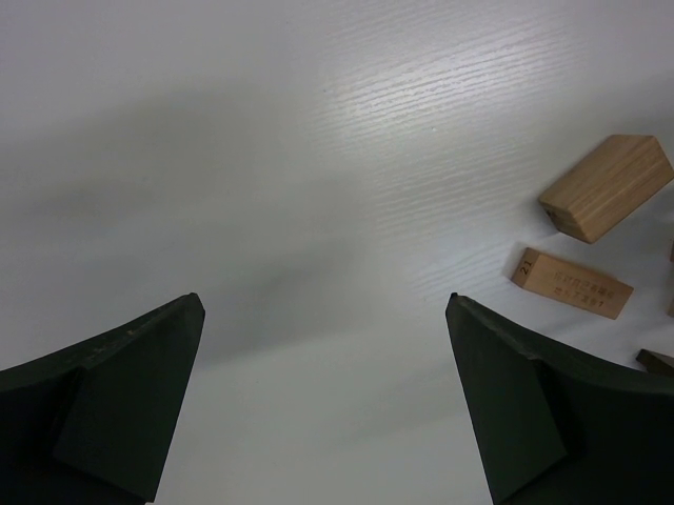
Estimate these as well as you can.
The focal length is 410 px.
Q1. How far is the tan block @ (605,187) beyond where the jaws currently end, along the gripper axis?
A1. 3.5 inches

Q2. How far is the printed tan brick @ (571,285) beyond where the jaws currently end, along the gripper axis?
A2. 2.6 inches

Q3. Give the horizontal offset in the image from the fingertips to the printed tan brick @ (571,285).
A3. 6.0 inches to the right

